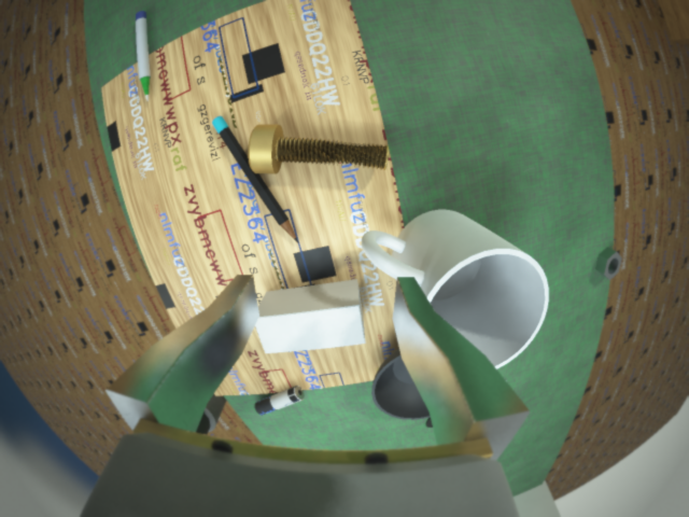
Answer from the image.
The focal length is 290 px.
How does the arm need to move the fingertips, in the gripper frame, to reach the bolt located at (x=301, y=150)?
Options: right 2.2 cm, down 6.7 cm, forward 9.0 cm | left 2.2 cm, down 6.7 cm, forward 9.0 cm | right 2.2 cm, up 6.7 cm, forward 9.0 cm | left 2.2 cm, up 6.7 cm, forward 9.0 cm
left 2.2 cm, up 6.7 cm, forward 9.0 cm
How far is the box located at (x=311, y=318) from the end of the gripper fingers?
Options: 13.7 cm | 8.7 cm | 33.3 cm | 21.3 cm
8.7 cm
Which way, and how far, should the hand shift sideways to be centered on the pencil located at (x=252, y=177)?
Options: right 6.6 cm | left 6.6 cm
left 6.6 cm
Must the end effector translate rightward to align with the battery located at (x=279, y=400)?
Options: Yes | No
No
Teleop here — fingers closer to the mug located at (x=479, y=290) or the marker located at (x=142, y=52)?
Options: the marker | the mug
the mug
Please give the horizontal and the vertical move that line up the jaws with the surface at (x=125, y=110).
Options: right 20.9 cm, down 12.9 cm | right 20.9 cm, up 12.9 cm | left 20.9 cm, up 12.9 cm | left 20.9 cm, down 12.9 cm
left 20.9 cm, up 12.9 cm
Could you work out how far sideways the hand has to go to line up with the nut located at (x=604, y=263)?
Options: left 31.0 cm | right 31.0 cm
right 31.0 cm
